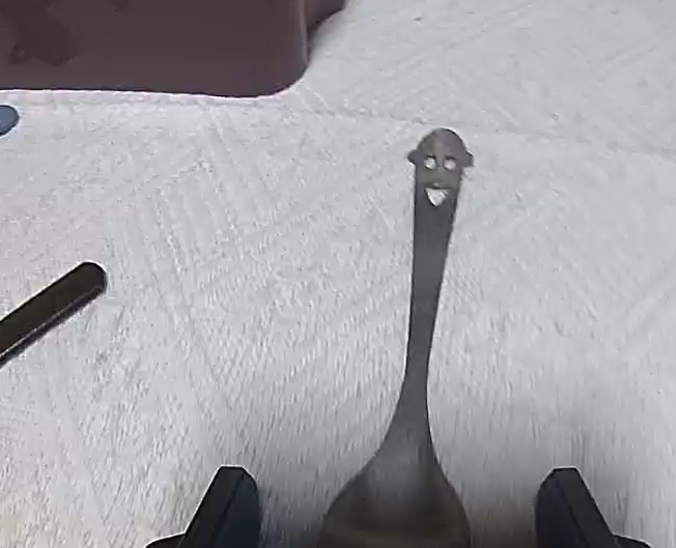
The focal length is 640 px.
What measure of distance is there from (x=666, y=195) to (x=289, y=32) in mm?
125

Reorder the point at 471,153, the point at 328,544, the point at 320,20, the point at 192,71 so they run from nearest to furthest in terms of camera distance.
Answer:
the point at 328,544, the point at 471,153, the point at 192,71, the point at 320,20

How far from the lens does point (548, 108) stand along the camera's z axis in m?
0.19

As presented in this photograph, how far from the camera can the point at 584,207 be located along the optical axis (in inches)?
6.48

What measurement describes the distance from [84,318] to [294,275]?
0.184 ft

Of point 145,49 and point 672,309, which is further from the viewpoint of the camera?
point 145,49

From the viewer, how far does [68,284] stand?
160 mm

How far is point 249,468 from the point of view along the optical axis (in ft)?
0.42

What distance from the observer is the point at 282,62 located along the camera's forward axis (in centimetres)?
19.9

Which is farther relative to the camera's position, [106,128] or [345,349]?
[106,128]

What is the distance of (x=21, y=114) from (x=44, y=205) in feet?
0.19

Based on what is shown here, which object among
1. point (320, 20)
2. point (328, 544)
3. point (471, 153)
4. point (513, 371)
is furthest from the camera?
point (320, 20)

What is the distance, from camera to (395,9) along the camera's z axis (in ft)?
0.78

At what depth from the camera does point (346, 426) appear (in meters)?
0.13

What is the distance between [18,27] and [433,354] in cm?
18.8

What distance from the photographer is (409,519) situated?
0.11 meters

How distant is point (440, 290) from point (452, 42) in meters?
0.11

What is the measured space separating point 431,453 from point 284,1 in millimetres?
139

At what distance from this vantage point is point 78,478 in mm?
129

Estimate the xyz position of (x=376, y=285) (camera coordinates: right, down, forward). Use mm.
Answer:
(9, 3, 155)

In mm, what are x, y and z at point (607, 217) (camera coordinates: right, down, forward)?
(73, -16, 162)

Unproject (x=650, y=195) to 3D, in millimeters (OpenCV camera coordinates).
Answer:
(88, -24, 165)

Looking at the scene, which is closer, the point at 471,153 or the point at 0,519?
the point at 0,519
